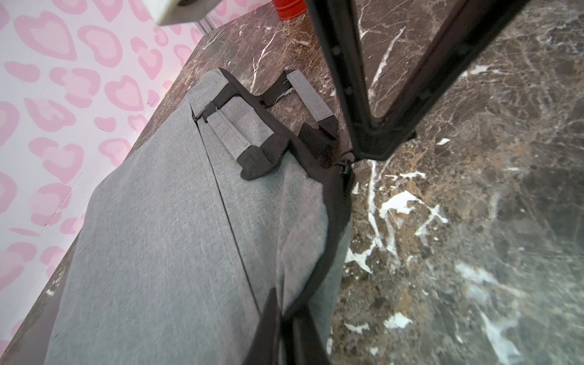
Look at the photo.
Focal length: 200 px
<question>Estimate the distance from the camera to the surface at (438, 72). [mm]</question>
<answer>64</answer>
<question>Compute the depth of the surface at (505, 73) in camera coordinates. [mm]</question>
<answer>156</answer>
<question>Give me the depth of the surface at (179, 193). [mm]</question>
<answer>209</answer>
<question>depth check: the surface at (490, 293) beyond the surface at (123, 346)?</question>
<answer>Nope.</answer>
<question>how far away is the surface at (215, 131) from the camera in this shot
[mm]</question>
<answer>225</answer>
